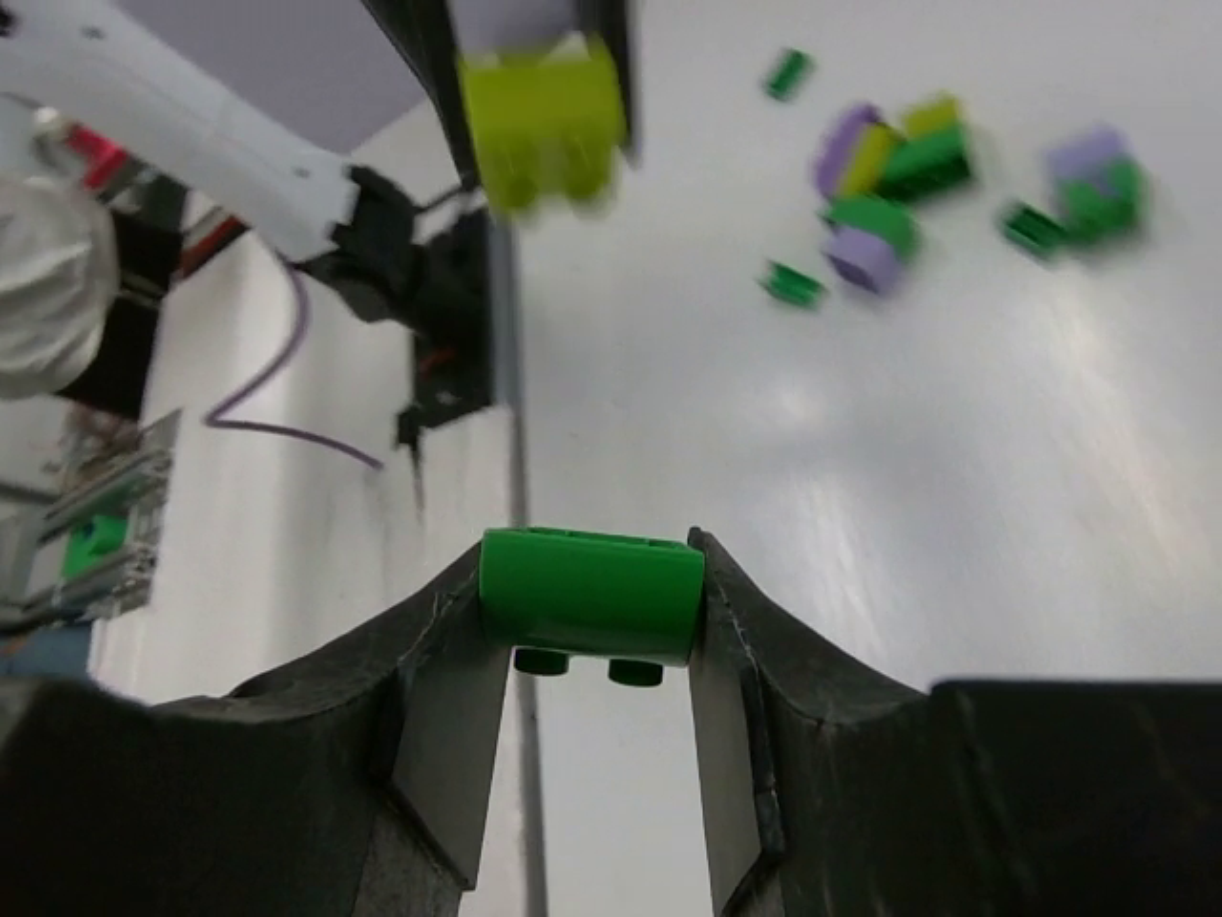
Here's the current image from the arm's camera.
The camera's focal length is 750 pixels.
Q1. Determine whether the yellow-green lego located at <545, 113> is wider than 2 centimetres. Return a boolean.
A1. True

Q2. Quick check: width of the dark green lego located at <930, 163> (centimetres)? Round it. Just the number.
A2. 3

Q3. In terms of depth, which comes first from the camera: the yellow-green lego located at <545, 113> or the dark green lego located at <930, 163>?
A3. yellow-green lego

